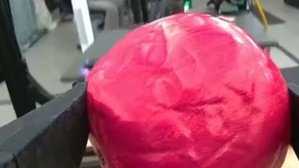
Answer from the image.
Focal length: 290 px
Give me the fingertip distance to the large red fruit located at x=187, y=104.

~0.026 m.

